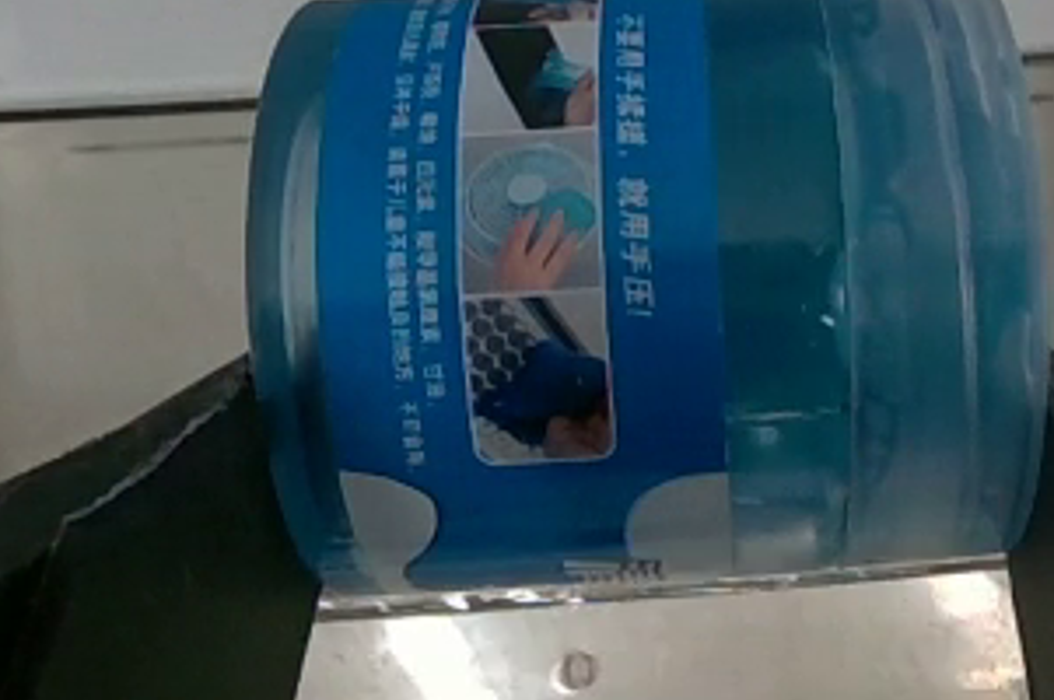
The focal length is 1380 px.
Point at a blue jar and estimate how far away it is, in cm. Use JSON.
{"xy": [649, 274], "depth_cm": 11.1}
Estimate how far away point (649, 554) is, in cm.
12.0
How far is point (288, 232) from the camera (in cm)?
11.4
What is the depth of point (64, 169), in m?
0.261
